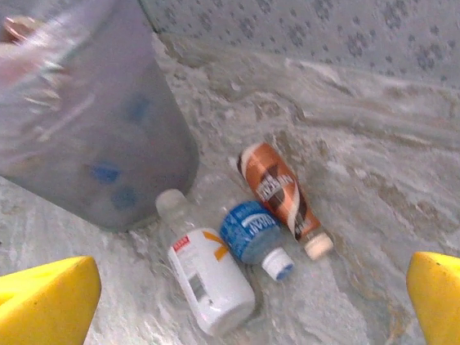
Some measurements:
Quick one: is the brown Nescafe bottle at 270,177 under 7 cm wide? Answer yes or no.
yes
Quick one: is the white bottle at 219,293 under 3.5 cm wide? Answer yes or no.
no
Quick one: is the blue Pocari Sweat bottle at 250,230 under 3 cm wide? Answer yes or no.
no
